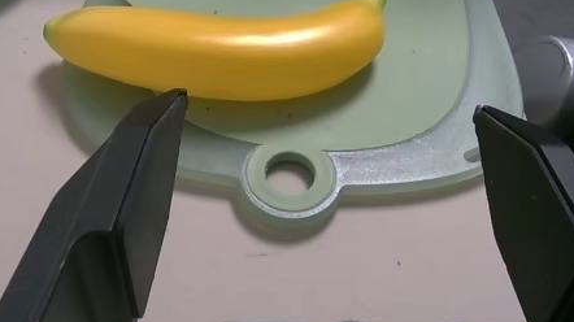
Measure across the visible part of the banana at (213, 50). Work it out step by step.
Real size ≈ 13.0 cm
Endpoints: (68, 62), (383, 37)
Size in pixels = sqrt((383 - 68)^2 + (62 - 37)^2) = 316 px
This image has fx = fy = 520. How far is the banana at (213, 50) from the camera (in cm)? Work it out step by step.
Depth = focal length * real size / size in pixels = 520 * 13.0 / 316 = 21.4 cm
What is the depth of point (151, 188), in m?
0.098
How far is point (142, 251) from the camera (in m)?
0.091
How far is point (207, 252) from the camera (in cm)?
18.1
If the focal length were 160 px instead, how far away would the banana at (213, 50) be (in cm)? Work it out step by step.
Depth = focal length * real size / size in pixels = 160 * 13.0 / 316 = 6.6 cm
